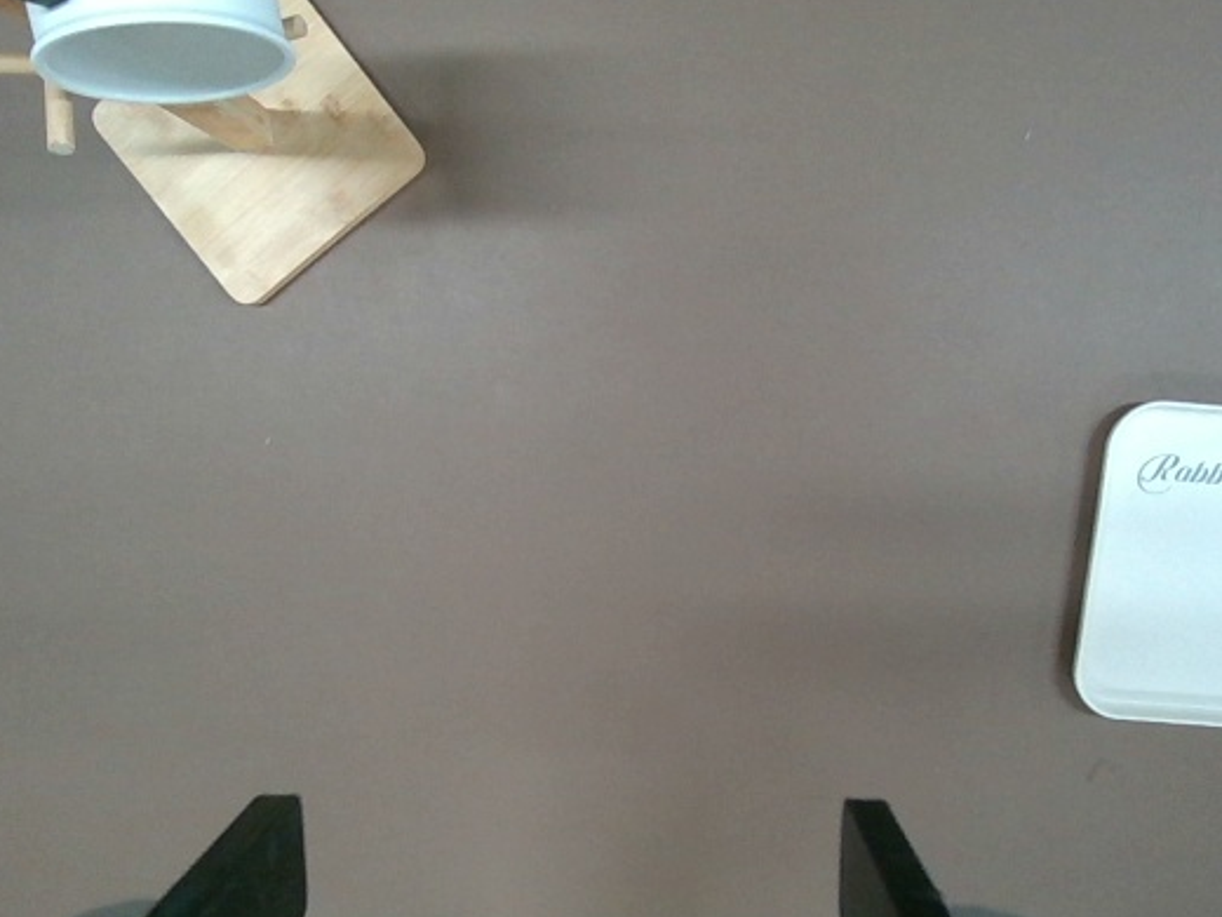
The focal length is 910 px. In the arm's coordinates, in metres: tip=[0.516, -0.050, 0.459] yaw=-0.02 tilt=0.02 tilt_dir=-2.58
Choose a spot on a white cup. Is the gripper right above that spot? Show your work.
White cup: pixel (165, 17)
Where the gripper would land: (625, 528)
Offset right in the picture ≈ -0.150 m
Offset up in the picture ≈ 0.218 m
Picture right, in the arm's axes = (cos(yaw), sin(yaw)) = (cos(-0.02), sin(-0.02)) = (1.000, -0.020)
Picture up, in the arm's axes = (-sin(yaw), cos(yaw)) = (0.020, 1.000)
Move = offset right · picture right + offset up · picture up = -0.150 · (1.000, -0.020) + 0.218 · (0.020, 1.000) = (-0.146, 0.221) m
Target = tip + move = (0.516, -0.050) + (-0.146, 0.221) = (0.370, 0.171) m
Distance to move = √((-0.146)² + 0.221²) = 0.265 m
Lined up (within 0.02 m)? 0.265 ≥ 0.02, so no
